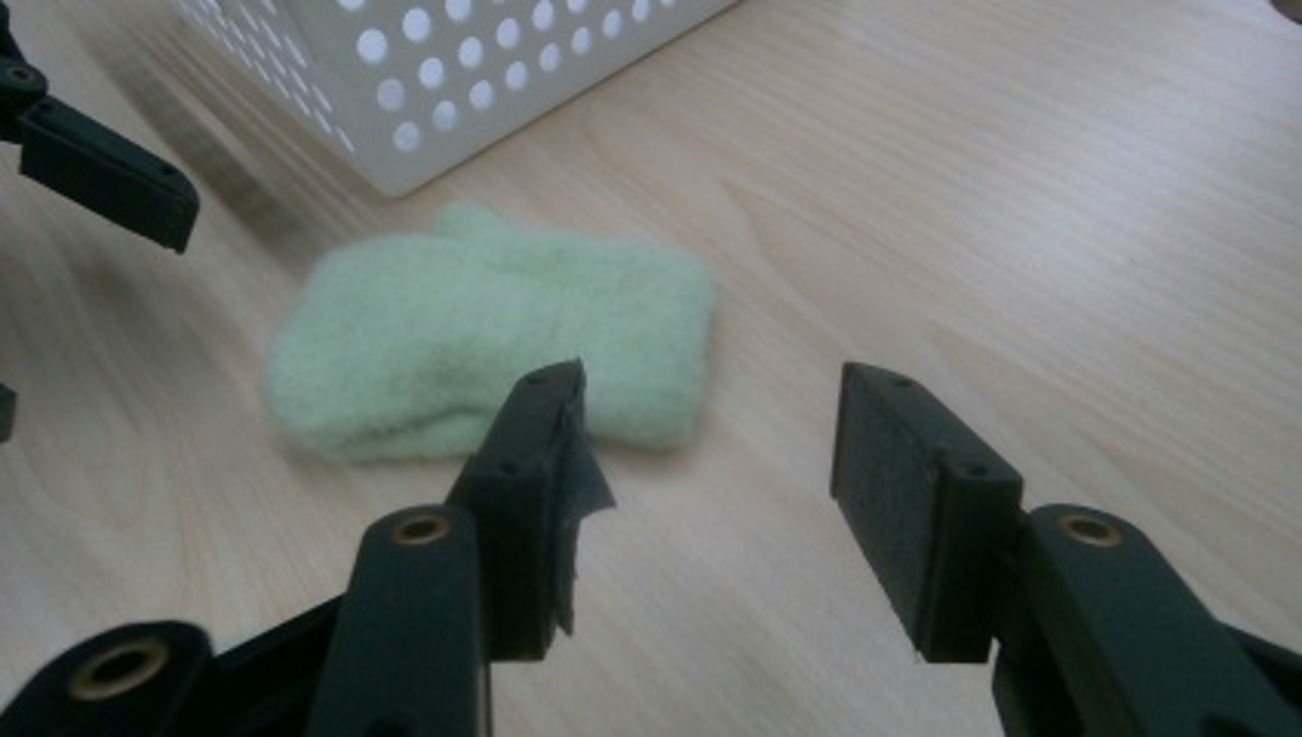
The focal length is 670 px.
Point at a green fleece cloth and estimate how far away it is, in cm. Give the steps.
Position in the image: (431, 314)
Edge pixels: (279, 338), (708, 320)
Span in pixels = sqrt((708 - 279)^2 + (338 - 320)^2) = 429 px
Actual span: about 11.1 cm
Distance = focal length * actual span / span in pixels = 670 * 11.1 / 429 = 17.3 cm
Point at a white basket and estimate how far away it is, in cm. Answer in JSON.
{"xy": [413, 78], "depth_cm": 20.5}
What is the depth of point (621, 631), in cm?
14.9
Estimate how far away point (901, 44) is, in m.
0.27
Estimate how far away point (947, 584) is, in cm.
7.2
